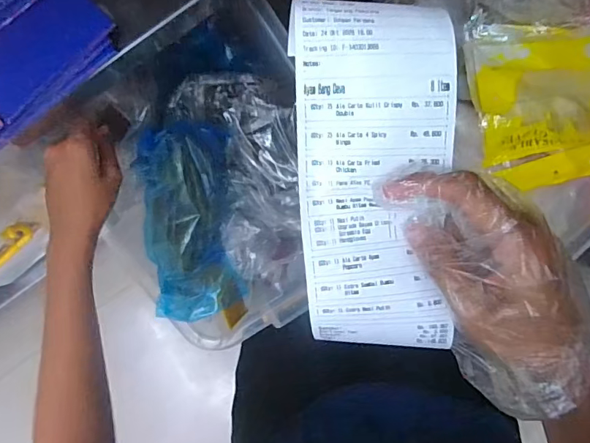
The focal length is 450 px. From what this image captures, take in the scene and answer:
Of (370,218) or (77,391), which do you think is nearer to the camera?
(370,218)

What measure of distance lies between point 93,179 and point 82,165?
15 millimetres

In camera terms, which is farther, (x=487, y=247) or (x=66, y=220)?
(x=66, y=220)

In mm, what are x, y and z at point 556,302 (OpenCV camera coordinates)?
(120, 37, 210)

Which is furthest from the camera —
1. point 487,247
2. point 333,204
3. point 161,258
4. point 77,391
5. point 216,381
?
point 216,381

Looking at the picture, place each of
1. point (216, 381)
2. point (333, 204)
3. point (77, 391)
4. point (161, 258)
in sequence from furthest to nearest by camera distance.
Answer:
point (216, 381), point (161, 258), point (77, 391), point (333, 204)

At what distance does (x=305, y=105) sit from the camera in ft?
0.742

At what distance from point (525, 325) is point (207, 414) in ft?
2.717

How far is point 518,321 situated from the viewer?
0.216 metres

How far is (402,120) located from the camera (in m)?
0.224

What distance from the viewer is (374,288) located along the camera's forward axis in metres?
0.247

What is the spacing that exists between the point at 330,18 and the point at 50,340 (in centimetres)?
34.0

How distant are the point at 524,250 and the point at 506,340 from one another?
0.154ft

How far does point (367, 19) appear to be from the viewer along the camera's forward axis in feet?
0.719

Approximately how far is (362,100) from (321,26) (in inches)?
1.64

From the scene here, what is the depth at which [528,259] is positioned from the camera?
0.206 metres

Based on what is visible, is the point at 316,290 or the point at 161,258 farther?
the point at 161,258

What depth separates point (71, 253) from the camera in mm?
385

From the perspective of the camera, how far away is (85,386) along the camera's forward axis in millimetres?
388

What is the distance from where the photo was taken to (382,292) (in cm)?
24.7

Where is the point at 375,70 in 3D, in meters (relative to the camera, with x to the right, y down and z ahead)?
(0.040, -0.075, 0.218)

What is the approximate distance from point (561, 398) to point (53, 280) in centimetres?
37.0

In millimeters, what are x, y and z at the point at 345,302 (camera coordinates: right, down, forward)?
(28, 44, 249)
